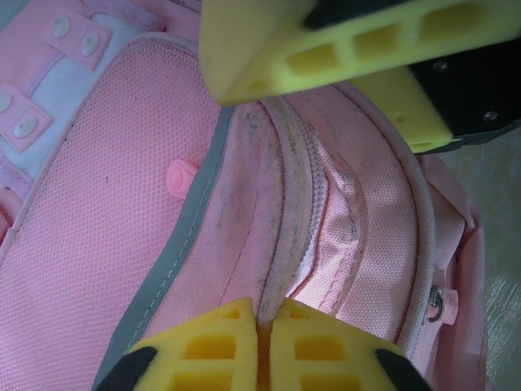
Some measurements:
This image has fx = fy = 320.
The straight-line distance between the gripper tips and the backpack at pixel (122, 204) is 9 cm.
